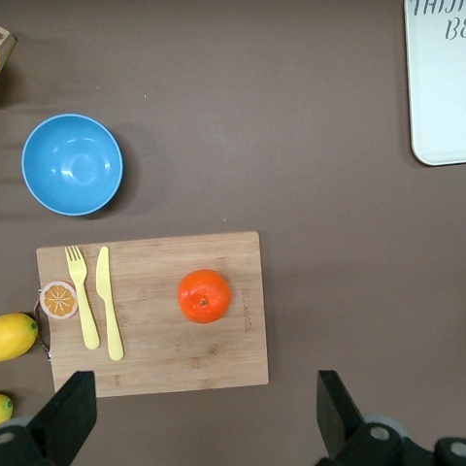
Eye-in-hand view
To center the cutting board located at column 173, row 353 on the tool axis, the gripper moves 7.9 centimetres to the left and 15.1 centimetres down.
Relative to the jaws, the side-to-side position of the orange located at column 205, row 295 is 2.5 centimetres to the left.
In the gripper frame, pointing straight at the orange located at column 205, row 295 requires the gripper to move down.
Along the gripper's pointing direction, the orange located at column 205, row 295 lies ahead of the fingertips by 33.7 centimetres.
